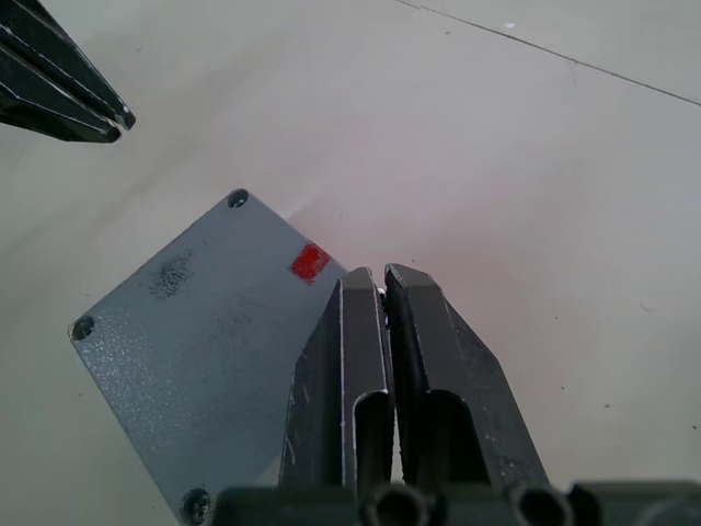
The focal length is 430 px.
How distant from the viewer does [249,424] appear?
0.327 feet

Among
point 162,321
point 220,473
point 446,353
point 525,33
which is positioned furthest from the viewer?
point 525,33

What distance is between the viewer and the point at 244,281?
11.9 cm

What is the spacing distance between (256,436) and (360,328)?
0.147 feet

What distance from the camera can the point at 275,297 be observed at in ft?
0.379

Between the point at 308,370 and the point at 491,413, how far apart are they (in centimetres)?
2.8

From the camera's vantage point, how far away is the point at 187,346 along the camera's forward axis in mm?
113

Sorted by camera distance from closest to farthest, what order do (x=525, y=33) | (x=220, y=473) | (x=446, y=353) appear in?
(x=446, y=353) → (x=220, y=473) → (x=525, y=33)

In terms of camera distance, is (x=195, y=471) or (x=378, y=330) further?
(x=195, y=471)

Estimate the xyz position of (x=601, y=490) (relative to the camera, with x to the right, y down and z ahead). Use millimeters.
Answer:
(28, 26, 48)

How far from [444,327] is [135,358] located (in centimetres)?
8.5

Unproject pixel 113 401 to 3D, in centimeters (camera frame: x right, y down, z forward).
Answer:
(-6.0, 3.5, 10.7)

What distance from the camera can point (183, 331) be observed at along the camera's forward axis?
115 millimetres

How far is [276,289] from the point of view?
117 mm

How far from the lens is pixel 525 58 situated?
0.232 metres

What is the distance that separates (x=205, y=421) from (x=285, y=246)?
51 millimetres

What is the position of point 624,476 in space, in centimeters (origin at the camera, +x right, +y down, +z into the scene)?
(8.0, 6.3, 12.4)

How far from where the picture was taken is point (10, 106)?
0.332ft

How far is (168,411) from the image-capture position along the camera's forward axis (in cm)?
10.4

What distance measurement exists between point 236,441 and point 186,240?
63mm

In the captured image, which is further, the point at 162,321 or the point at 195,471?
the point at 162,321

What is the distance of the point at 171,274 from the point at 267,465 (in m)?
0.062

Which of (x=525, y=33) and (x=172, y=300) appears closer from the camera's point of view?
(x=172, y=300)
